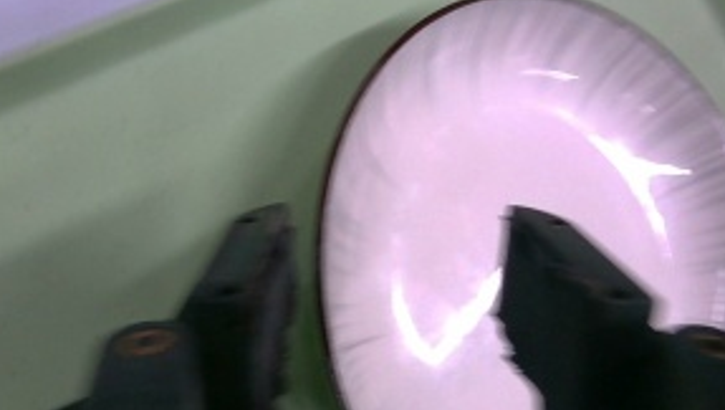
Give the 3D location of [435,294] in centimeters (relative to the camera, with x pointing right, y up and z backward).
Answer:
(2.2, -2.7, -16.6)

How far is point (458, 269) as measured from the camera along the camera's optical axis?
17.1 centimetres

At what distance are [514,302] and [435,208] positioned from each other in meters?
0.073

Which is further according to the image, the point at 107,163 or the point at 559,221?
the point at 107,163

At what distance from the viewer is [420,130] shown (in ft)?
0.553

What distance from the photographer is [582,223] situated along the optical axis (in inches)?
7.80

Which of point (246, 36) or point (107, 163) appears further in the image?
point (246, 36)

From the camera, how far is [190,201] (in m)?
0.148

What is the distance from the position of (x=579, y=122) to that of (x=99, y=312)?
0.554 feet

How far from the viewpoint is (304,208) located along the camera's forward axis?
0.162 meters

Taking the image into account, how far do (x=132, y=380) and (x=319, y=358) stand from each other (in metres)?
0.096

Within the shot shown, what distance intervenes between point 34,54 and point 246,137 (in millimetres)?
56

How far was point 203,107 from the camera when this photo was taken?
6.08 inches

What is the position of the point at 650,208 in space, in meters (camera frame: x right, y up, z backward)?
(0.109, -0.002, -0.211)

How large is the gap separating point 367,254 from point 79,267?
7.4 centimetres

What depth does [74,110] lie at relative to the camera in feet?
0.455

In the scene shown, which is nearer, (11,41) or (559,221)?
(559,221)

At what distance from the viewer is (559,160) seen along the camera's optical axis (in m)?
0.197

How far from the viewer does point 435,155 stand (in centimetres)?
17.3

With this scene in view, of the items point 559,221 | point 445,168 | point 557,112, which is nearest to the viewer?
point 559,221

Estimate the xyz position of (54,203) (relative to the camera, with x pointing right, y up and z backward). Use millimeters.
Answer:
(-76, 0, -132)

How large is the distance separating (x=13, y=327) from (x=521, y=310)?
0.369ft

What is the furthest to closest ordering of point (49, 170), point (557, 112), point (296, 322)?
point (557, 112) → point (296, 322) → point (49, 170)
